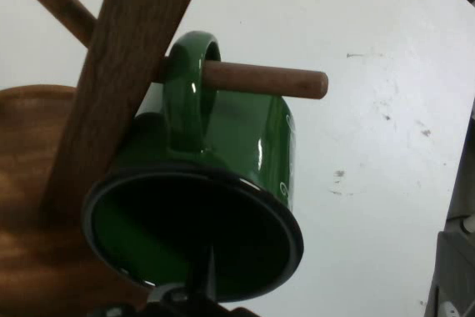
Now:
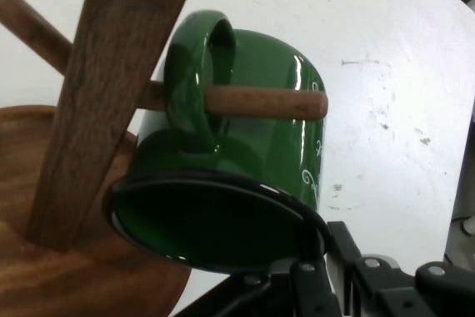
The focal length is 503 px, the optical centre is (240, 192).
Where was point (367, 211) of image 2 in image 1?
[367, 197]
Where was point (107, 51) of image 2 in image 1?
[128, 24]
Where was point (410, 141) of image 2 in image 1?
[411, 132]
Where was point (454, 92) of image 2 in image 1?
[456, 87]
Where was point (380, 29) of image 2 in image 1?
[385, 23]
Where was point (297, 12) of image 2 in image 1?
[305, 4]
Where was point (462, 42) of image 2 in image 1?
[466, 39]
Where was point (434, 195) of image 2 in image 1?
[432, 185]
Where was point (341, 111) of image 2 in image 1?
[344, 101]
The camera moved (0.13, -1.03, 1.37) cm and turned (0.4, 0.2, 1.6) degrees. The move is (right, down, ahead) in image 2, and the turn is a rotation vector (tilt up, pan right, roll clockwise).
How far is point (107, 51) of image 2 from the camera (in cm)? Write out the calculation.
Match in image 1: (128, 24)
Lens distortion: small
With the camera's turn undone = (128, 24) rotated by (-0.4, -0.2, -1.6) degrees = (122, 31)
Disparity in y = 31 - 51 = -20 px
Pixels from centre = 31 - 192 = -161 px
Depth = (focal length · move down - pixels from centre · move ahead) / disparity = (503 · (-1.03) - (-161) · 1.37) / (-20) = (-518.09 - (-220.57)) / (-20) = -297.52 / (-20) = 14.9 cm
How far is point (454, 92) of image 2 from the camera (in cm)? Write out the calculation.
Match in image 1: (456, 87)
Lens distortion: small
With the camera's turn undone = (456, 87) rotated by (-0.4, -0.2, -1.6) degrees = (451, 85)
Disparity in y = 85 - 92 = -7 px, too small to triangulate
Estimated depth ≈ 52.9 cm
